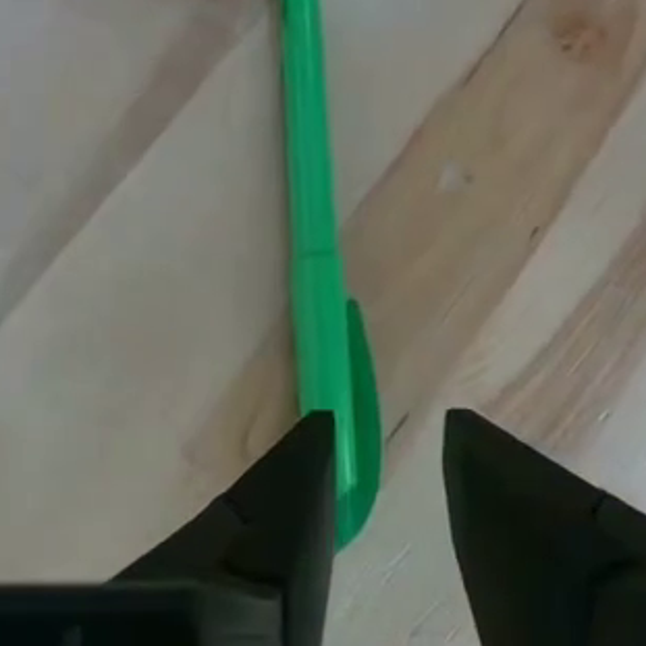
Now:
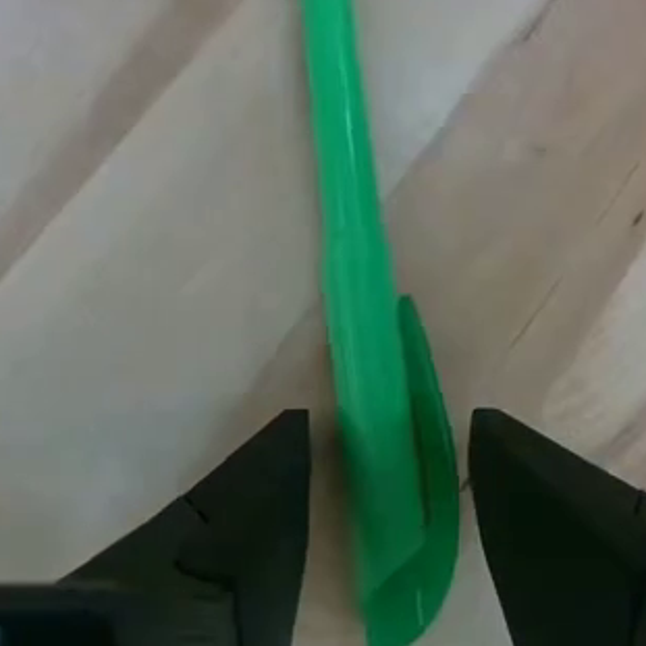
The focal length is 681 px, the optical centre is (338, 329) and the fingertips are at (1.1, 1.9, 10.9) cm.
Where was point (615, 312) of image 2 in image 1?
[509, 303]
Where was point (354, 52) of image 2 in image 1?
[323, 101]
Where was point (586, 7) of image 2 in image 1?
[511, 61]
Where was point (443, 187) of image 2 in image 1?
[393, 207]
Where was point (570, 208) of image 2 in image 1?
[485, 224]
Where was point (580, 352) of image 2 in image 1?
[481, 333]
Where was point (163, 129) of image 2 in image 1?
[183, 145]
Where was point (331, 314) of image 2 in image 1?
[297, 318]
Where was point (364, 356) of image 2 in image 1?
[322, 351]
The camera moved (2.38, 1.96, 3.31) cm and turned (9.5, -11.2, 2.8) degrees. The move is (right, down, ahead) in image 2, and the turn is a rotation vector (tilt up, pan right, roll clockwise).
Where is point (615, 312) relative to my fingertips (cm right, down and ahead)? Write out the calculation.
Same point in image 1: (509, 303)
Lens distortion: small
With the camera's turn undone = (509, 303) rotated by (-9.5, 11.2, -2.8) degrees = (663, 406)
Disparity in y = 406 - 312 = 94 px
Pixels from centre = 406 - 329 = 77 px
Depth = (focal length * move down - pixels from centre * move ahead) / disparity = (681 * 1.96 - 77 * 3.31) / 94 = (1334.76 - 254.87) / 94 = 1079.89 / 94 = 11.5 cm
Right of the camera = (x - centre x) * depth / focal length = (615 - 338) * 11.5 / 681 = 4.7 cm
Down from the camera = (y - centre y) * depth / focal length = (312 - 329) * 11.5 / 681 = -0.3 cm
From the fingertips = (right, down, depth) - fingertips = (4.7, -0.3, 11.5) - (1.1, 1.9, 10.9) = (3.6, -2.2, 0.6) cm
If I closed now, would that point be between the fingertips? maybe
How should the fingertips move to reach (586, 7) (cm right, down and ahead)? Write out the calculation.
Same point in image 1: (511, 61)
Lens distortion: small
With the camera's turn undone = (511, 61) rotated by (-9.5, 11.2, -2.8) degrees = (638, 160)
Disparity in y = 160 - 7 = 153 px
Pixels from centre = 160 - 329 = -169 px
Depth = (focal length * move down - pixels from centre * move ahead) / disparity = (681 * 1.96 - (-169) * 3.31) / 153 = (1334.76 - (-559.39)) / 153 = 1894.15 / 153 = 12.4 cm
Right of the camera = (x - centre x) * depth / focal length = (586 - 338) * 12.4 / 681 = 4.5 cm
Down from the camera = (y - centre y) * depth / focal length = (7 - 329) * 12.4 / 681 = -5.9 cm
From the fingertips = (right, down, depth) - fingertips = (4.5, -5.9, 12.4) - (1.1, 1.9, 10.9) = (3.4, -7.8, 1.5) cm
If I closed now, would that point be between the fingertips? no
